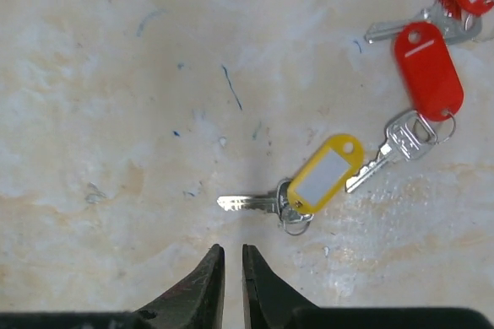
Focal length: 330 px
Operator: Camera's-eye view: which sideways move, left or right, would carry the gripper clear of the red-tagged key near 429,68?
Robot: left
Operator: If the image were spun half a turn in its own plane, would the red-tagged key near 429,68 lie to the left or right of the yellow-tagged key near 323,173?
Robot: left
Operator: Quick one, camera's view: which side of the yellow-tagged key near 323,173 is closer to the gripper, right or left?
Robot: left
